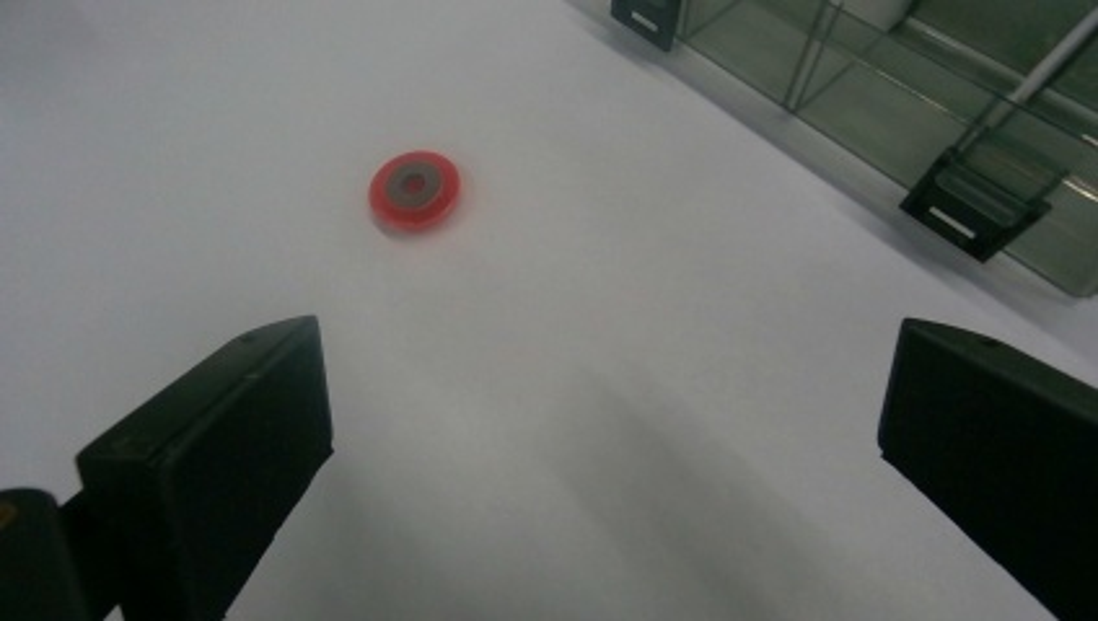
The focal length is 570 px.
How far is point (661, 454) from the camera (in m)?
0.145
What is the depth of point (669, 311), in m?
0.161
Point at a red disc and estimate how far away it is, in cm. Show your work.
Pixel: (418, 182)
Edges: (371, 190), (457, 190)
Size in the image = 457 − 371 = 86 px
Physical size ≈ 2.8 cm
Depth = focal length × physical size ÷ size in the image = 570 × 2.8 ÷ 86 = 18.6 cm
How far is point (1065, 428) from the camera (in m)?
0.064
